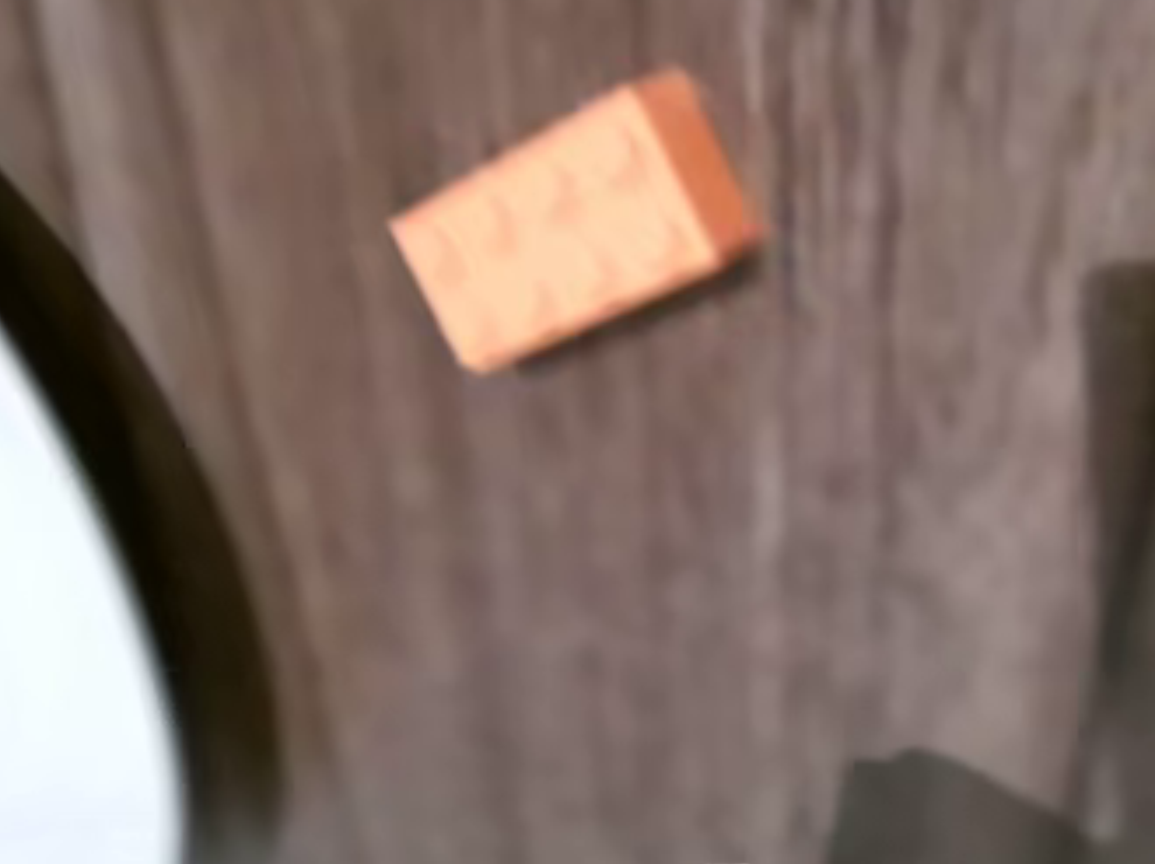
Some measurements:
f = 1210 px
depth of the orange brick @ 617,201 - 111 mm
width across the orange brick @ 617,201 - 18 mm
